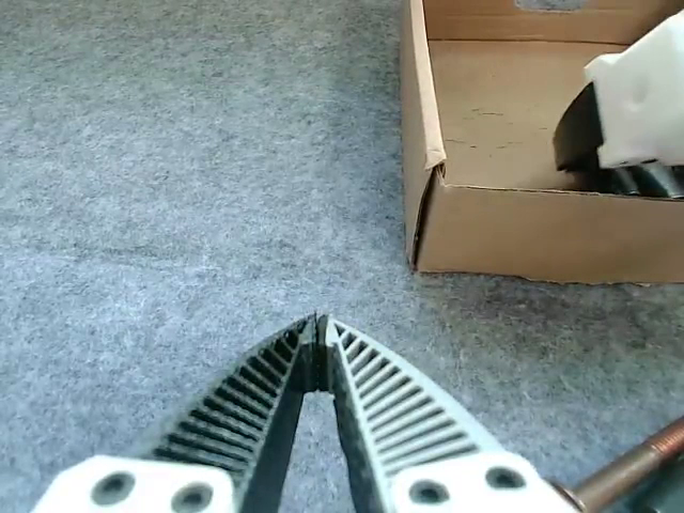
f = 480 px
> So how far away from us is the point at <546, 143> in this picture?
255 mm
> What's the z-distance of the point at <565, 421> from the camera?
175 mm
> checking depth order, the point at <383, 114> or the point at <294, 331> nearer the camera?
The point at <294, 331>
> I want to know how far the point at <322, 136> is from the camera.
261 mm
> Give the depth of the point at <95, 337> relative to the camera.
195 mm
